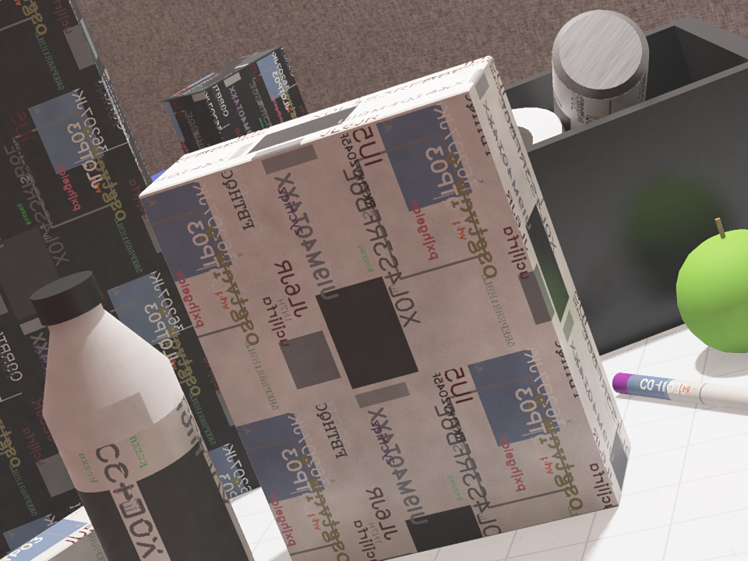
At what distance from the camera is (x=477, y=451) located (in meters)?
0.78

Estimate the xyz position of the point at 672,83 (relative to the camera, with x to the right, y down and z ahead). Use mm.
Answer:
(188, -124, 1109)

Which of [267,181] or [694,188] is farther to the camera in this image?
[694,188]

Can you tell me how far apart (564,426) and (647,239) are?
20.6cm

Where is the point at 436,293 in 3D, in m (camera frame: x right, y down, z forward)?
(0.027, 0.006, 0.755)

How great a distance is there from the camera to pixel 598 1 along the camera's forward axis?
12.944 ft

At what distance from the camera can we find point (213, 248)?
2.529 ft

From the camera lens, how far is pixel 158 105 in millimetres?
5116

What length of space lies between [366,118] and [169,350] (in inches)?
9.51

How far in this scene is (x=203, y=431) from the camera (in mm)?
944

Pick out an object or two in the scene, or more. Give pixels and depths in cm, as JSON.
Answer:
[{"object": "bottle", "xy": [129, 436], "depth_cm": 77.7}]

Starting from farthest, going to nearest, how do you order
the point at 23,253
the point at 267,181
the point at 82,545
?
the point at 23,253 > the point at 82,545 > the point at 267,181

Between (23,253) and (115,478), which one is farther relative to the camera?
(23,253)

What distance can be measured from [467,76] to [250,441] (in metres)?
0.19

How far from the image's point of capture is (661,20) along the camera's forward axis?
151.90 inches

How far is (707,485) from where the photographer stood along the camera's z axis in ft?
2.49

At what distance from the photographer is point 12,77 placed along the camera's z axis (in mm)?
889

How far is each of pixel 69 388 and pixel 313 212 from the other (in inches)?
5.32
